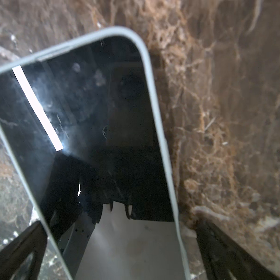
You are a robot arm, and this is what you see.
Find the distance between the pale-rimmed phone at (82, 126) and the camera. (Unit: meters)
0.079 meters
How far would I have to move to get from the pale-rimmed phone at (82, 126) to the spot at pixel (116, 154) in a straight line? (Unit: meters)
0.023 meters
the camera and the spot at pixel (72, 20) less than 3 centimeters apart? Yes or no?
no
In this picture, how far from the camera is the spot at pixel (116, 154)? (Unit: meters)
0.085 meters
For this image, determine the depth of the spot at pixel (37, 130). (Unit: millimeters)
78 millimeters
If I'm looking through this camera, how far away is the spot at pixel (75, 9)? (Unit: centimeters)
6.6 centimeters
